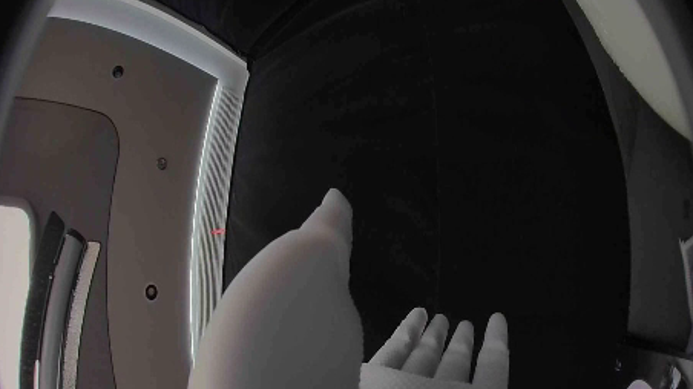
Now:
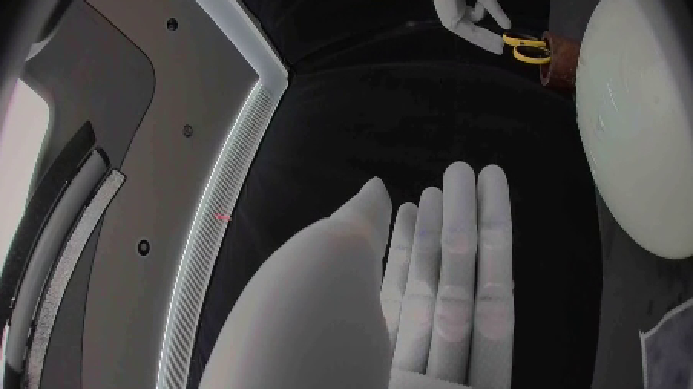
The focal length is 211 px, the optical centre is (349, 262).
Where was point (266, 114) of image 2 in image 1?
[234, 113]
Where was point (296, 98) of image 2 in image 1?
[260, 84]
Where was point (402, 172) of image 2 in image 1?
[380, 116]
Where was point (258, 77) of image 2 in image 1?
[217, 80]
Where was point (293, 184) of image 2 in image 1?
[276, 171]
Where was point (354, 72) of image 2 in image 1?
[311, 34]
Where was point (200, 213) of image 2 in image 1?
[195, 236]
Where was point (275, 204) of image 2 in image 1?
[263, 198]
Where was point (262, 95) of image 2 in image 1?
[226, 96]
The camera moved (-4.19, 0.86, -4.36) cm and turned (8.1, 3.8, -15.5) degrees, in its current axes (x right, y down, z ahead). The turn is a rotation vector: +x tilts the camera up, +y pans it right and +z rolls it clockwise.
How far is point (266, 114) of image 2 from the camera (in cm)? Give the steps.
In image 1: (234, 113)
Lens distortion: too large to triangulate
Estimated depth ≈ 123.9 cm
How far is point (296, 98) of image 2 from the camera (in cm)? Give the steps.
In image 1: (260, 84)
Lens distortion: too large to triangulate
Estimated depth ≈ 118.6 cm
